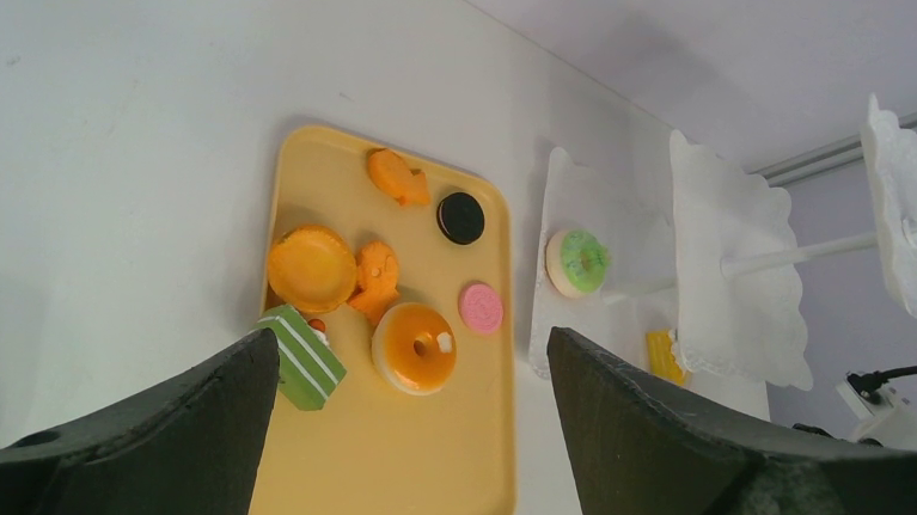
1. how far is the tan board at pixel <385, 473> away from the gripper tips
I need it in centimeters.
25.6 centimeters
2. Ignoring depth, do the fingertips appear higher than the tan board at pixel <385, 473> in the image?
yes
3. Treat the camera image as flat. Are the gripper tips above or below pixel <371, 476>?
above
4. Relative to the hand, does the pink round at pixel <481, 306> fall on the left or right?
right
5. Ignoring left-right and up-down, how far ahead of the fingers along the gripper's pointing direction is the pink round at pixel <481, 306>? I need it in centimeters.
18.7 centimeters
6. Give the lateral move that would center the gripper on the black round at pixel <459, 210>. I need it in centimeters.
right 3.9 centimeters
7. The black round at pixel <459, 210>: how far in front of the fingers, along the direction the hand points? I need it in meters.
0.256 meters
